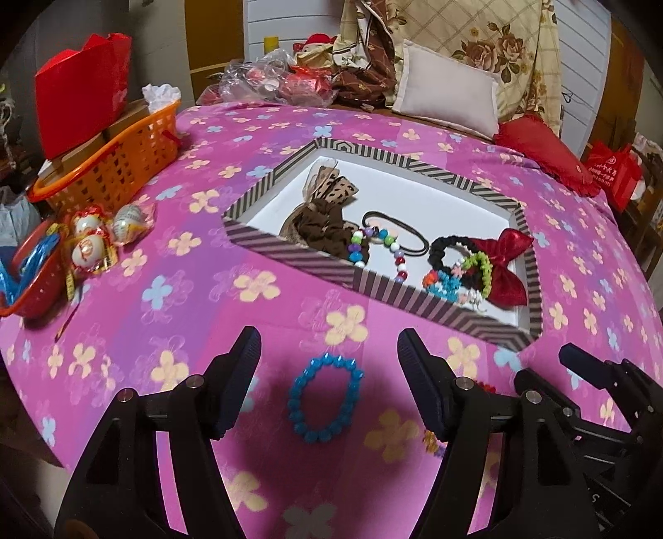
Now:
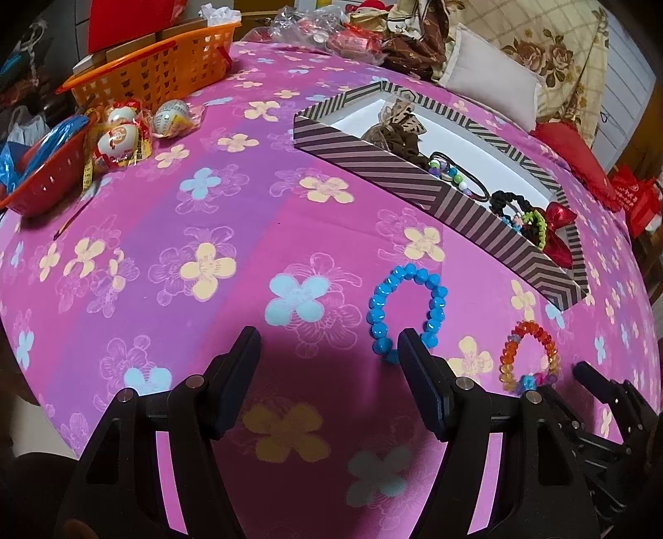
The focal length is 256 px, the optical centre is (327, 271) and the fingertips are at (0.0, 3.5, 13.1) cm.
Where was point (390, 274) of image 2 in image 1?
[308, 366]
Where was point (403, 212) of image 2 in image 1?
[327, 296]
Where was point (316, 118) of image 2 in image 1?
[239, 215]
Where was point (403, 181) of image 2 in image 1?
[322, 267]
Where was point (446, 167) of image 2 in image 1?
[373, 232]
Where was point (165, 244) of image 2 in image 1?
[138, 352]
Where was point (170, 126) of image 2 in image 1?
[127, 234]
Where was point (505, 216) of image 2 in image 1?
[443, 268]
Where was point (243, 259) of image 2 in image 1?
[193, 364]
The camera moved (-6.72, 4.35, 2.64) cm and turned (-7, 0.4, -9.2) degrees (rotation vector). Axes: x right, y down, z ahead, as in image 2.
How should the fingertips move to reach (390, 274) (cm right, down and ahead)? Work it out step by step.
Match in image 1: (308, 366)
Lens distortion: small
With the camera's turn undone = (308, 366) rotated by (7, -0.4, 9.2) degrees = (295, 328)
Shift in x = 295 - 390 = -95 px
Pixels from centre = 295 - 327 = -32 px
Depth = (focal length · move right - pixels from centre · move ahead) / shift = (256 · (-6.72) - (-32) · 2.64) / (-95) = (-1720.32 - (-84.48)) / (-95) = -1635.84 / (-95) = 17.2 cm
Right of the camera = (x - centre x) · depth / focal length = (390 - 327) · 17.2 / 256 = 4.2 cm
Down from the camera = (y - centre y) · depth / focal length = (274 - 271) · 17.2 / 256 = 0.2 cm
From the fingertips = (right, down, depth) - fingertips = (4.2, 0.2, 17.2) - (0.0, 3.5, 13.1) = (4.2, -3.3, 4.1) cm
Between the fingers? no
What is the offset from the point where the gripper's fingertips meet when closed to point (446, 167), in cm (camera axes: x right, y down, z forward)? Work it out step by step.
Match in image 1: (373, 232)
Lens distortion: too large to triangulate
Depth ≈ 22.7 cm
Right of the camera ≈ 12.1 cm
Down from the camera ≈ -10.7 cm
From the fingertips = (right, down, depth) - fingertips = (12.1, -10.7, 22.7) - (0.0, 3.5, 13.1) = (12.1, -14.2, 9.6) cm
Between the fingers? no
